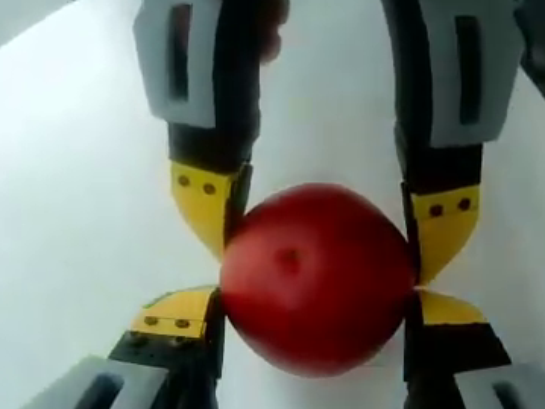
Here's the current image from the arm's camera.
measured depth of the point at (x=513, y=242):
0.130 metres
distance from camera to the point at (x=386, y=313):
0.099 metres
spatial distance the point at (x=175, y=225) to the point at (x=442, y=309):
0.142 metres
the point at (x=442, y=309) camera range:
0.093 metres
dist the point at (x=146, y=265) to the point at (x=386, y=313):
0.131 metres
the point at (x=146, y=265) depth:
0.172 metres
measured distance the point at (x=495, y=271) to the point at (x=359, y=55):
0.165 metres
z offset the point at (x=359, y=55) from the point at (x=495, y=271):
0.073 metres
